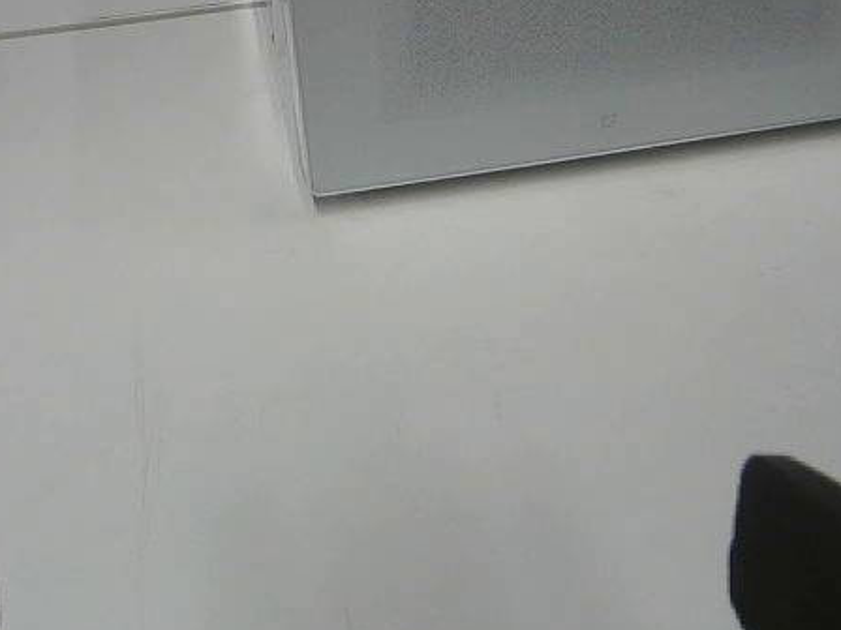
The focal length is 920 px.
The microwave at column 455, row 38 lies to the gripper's right.
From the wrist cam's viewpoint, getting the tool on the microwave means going up.
